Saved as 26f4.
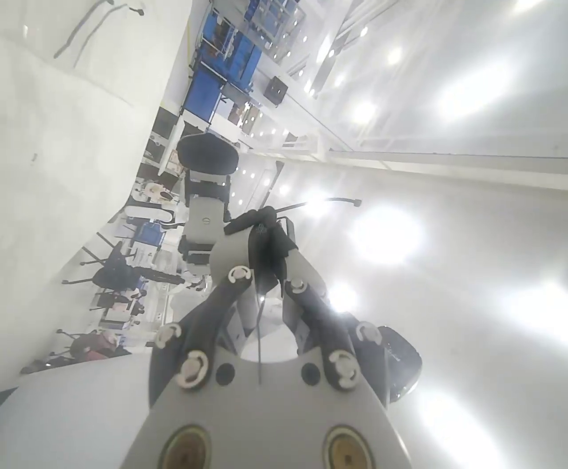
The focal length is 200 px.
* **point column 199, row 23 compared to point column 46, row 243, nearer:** Point column 46, row 243.
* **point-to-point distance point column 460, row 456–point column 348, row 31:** 8.29 m.
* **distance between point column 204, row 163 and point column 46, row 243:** 0.24 m.
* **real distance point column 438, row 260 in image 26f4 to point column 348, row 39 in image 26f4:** 5.62 m.
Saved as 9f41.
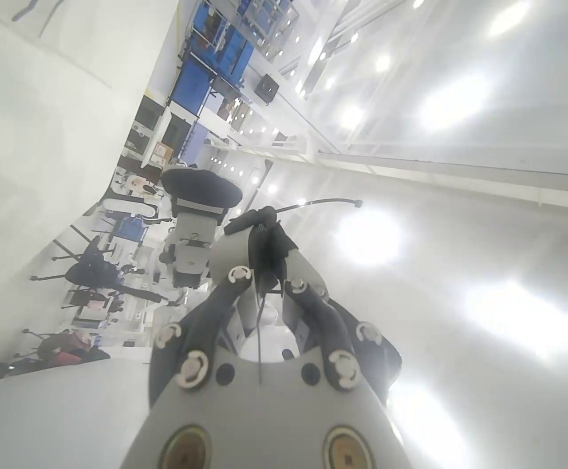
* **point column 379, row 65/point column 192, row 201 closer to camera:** Point column 192, row 201.
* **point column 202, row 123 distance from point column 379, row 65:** 4.62 m.
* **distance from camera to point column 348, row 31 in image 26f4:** 4.86 m.
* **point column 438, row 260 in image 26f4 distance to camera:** 3.46 m.
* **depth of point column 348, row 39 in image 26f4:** 4.96 m.
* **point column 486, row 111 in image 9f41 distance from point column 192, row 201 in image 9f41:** 4.95 m.
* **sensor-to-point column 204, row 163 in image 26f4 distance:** 0.21 m.
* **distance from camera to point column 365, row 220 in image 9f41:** 4.41 m.
